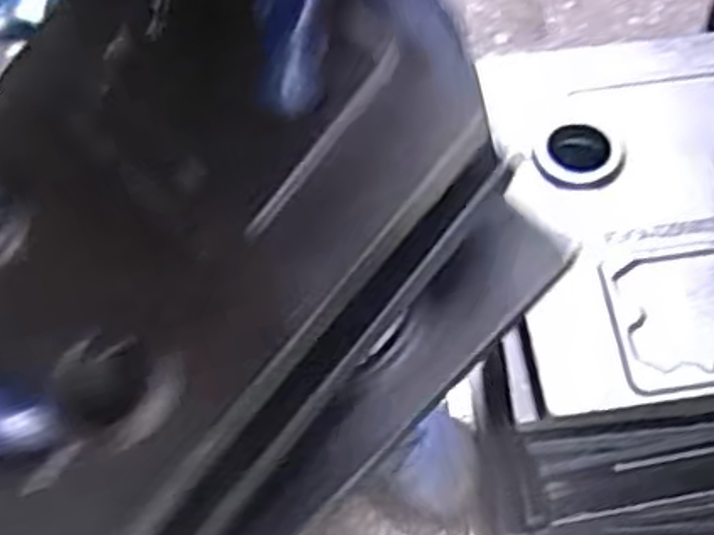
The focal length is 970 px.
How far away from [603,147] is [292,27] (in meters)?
0.25

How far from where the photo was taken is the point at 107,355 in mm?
377

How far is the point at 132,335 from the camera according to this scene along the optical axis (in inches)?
14.69

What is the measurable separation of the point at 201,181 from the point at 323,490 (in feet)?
0.42

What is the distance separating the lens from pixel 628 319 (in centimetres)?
49.2

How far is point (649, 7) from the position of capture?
1205 mm

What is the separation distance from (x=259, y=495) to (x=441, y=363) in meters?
0.09

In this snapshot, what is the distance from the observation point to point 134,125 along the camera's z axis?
0.42m

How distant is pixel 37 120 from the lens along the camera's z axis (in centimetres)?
45.0

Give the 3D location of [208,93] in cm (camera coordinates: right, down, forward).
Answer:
(-5.5, -6.4, 39.8)

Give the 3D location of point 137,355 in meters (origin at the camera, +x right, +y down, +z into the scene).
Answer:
(-0.080, 0.034, 0.372)

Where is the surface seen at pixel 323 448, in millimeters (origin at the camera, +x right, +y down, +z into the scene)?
(-13, 73, 391)

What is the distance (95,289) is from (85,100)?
0.09m

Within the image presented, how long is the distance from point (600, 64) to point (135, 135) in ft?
1.00

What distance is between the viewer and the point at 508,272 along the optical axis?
397 mm

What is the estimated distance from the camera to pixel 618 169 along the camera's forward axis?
0.55 meters

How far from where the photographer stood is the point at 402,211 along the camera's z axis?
1.155 feet
